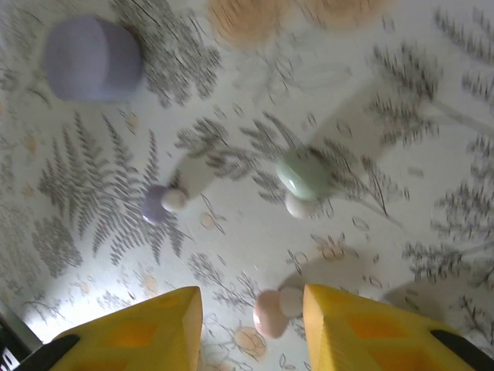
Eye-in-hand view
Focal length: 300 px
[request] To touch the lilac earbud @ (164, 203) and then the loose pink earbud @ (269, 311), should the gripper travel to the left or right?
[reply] right
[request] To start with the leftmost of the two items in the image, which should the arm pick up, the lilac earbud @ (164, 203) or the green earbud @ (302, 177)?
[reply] the lilac earbud
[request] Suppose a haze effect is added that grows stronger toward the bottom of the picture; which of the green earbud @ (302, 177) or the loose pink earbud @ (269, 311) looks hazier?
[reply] the loose pink earbud
